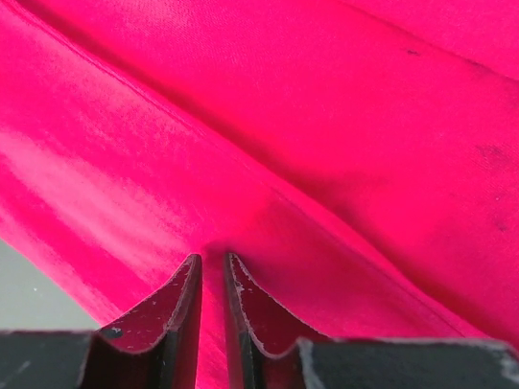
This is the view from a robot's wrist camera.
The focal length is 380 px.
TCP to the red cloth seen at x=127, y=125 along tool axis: 50 mm
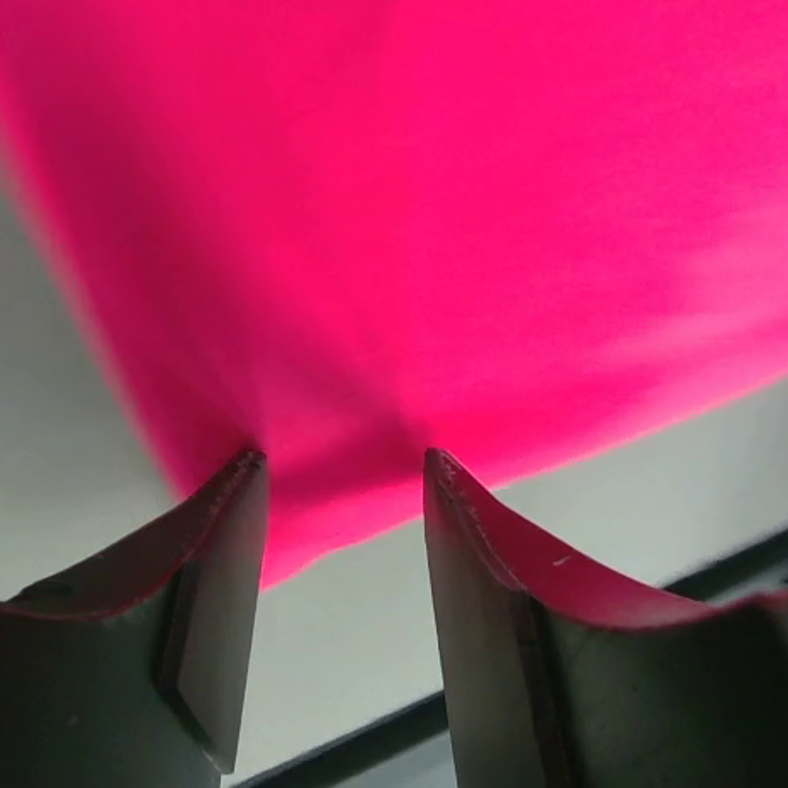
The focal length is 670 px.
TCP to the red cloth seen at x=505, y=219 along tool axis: 25 mm
